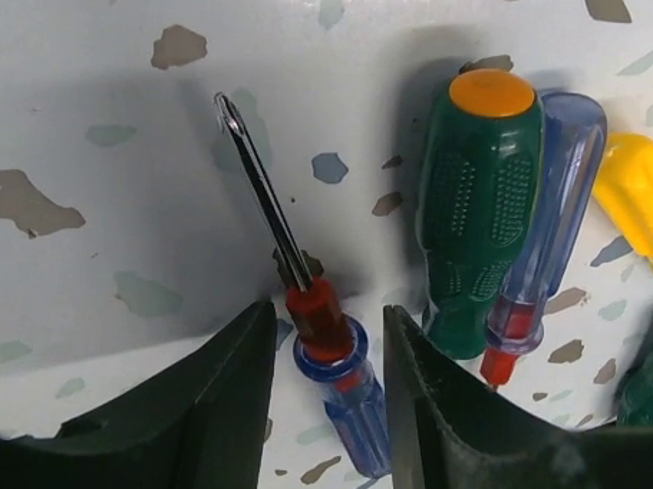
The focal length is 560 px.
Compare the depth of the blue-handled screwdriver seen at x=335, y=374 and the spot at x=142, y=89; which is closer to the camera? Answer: The spot at x=142, y=89 is closer to the camera.
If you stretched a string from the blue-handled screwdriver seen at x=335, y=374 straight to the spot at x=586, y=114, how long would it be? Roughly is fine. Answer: Estimated: 0.09 m.
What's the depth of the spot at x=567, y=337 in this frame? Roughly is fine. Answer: 0.22 m.
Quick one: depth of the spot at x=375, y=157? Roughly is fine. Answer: About 0.13 m.
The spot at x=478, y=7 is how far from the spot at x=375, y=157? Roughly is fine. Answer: It's about 0.04 m.
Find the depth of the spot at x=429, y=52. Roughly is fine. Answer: It's 0.12 m away.
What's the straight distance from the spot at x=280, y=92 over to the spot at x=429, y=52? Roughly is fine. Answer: About 0.03 m.
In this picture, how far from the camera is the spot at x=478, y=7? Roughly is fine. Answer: About 0.11 m.
